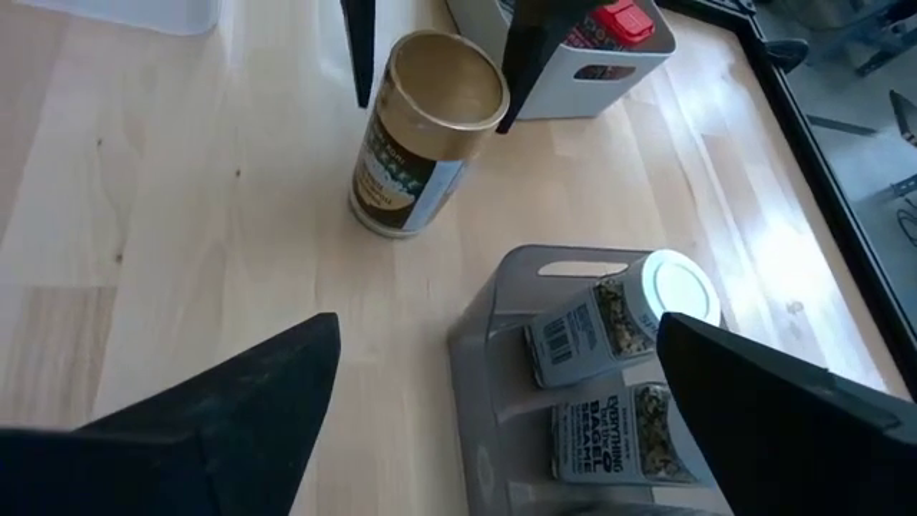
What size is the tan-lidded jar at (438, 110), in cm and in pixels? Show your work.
Actual span ≈ 11.5 cm
Opposite edges: (399, 236), (462, 37)
Apparent span = √((462 - 399)² + (236 - 37)²) = 209 px
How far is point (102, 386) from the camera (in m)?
0.208
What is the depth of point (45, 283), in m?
0.216
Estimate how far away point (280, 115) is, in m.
0.299
